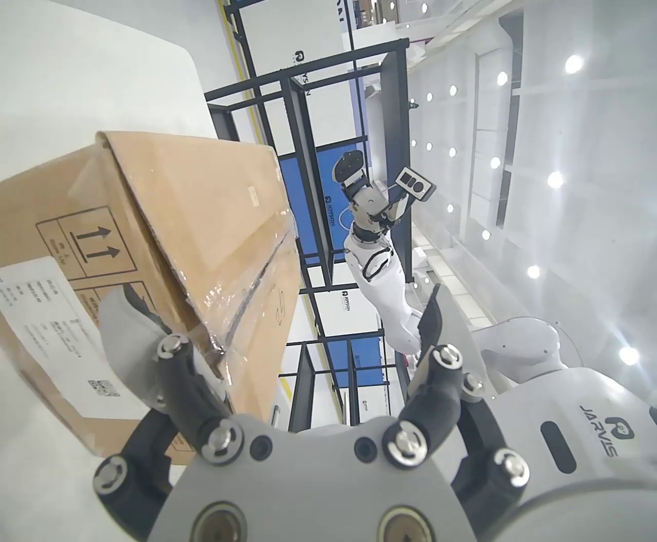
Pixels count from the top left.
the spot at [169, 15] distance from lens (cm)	135
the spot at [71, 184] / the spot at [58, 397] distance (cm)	18
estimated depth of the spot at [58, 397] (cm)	17
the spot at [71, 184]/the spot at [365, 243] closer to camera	spot at [71, 184]
